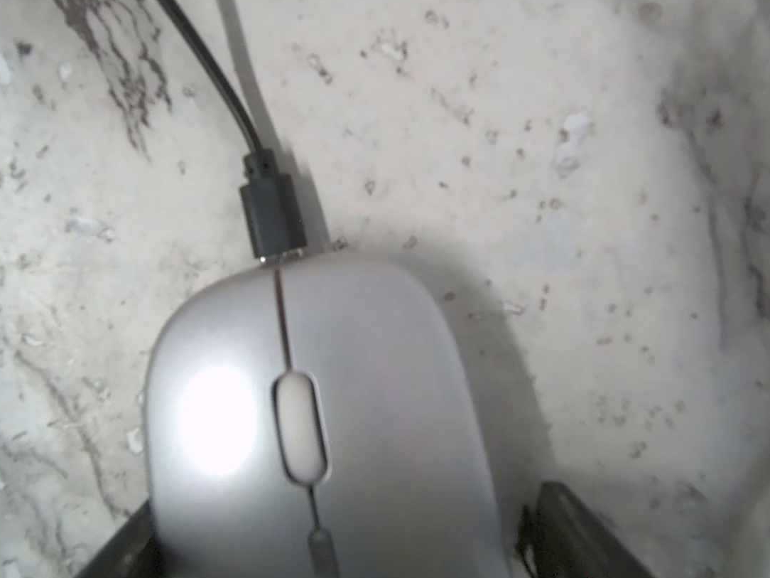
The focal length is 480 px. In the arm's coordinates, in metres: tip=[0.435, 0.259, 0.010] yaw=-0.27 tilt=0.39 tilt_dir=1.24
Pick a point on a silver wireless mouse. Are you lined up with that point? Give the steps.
Silver wireless mouse: at (321, 483)
Where the gripper would land: (348, 517)
Gap right in the image ~ -0.005 m
Gap up in the image ~ 0.018 m
Image right, in the arm's axes = (cos(yaw), sin(yaw)) = (cos(-0.27), sin(-0.27)) = (0.964, -0.267)
Image up, in the arm's axes = (-sin(yaw), cos(yaw)) = (0.267, 0.964)
Move = gap right * image right + gap up * image up = -0.005 * (0.964, -0.267) + 0.018 * (0.267, 0.964) = (0.000, 0.019) m
Goal = tip + move = (0.435, 0.259) + (0.000, 0.019) = (0.435, 0.278) m
Distance to move = sqrt(0.000**2 + 0.019**2) = 0.019 m
Lined up (within 0.02 m)? 0.019 < 0.02, so yes
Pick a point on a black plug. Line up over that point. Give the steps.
Black plug: at (268, 192)
Where the gripper would land: (348, 517)
Gap right in the image ~ -0.016 m
Gap up in the image ~ 0.060 m
Image right, in the arm's axes = (cos(yaw), sin(yaw)) = (cos(-0.27), sin(-0.27)) = (0.964, -0.267)
Image up, in the arm's axes = (-sin(yaw), cos(yaw)) = (0.267, 0.964)
Move = gap right * image right + gap up * image up = -0.016 * (0.964, -0.267) + 0.060 * (0.267, 0.964) = (0.001, 0.062) m
Goal = tip + move = (0.435, 0.259) + (0.001, 0.062) = (0.436, 0.321) m
Distance to move = sqrt(0.001**2 + 0.062**2) = 0.062 m
Lined up before moving (within 0.02 m)? 0.062 >= 0.02, so no
